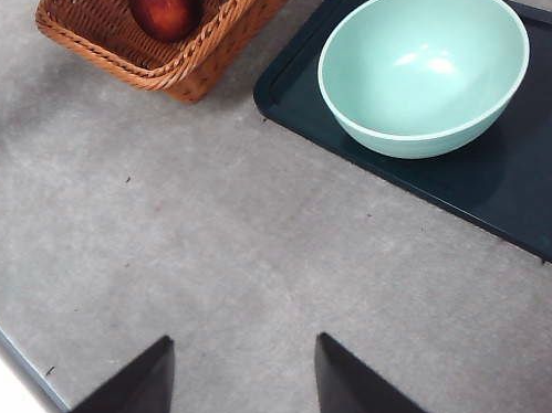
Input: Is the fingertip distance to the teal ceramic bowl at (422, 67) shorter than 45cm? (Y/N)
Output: Y
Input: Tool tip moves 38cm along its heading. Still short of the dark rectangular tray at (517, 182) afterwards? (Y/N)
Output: N
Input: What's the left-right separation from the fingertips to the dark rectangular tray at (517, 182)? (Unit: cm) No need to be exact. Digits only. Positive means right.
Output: +17
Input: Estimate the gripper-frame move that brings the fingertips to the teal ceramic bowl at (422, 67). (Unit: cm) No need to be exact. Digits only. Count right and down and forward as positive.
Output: (+13, -5, +27)
